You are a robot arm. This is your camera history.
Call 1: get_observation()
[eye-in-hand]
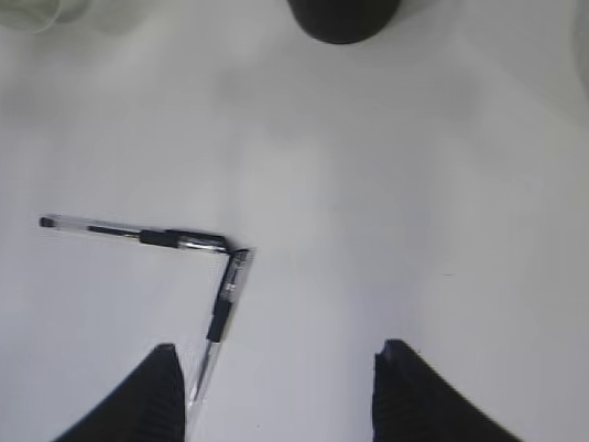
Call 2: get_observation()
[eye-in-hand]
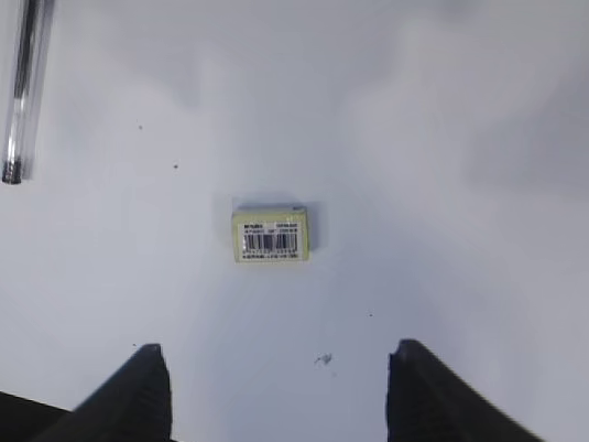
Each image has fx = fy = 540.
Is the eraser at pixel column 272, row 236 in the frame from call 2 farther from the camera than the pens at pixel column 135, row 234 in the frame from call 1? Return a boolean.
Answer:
false
